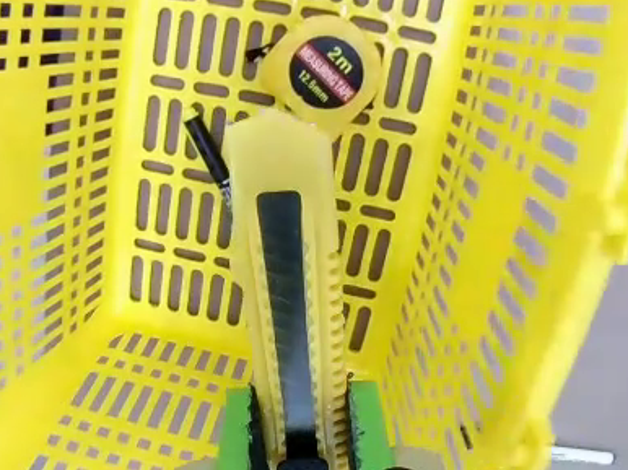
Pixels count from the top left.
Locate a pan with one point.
I can't tell, because I don't see any pan.
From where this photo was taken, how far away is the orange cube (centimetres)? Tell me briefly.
This photo doesn't show any orange cube.
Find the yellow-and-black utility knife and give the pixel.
(290, 322)
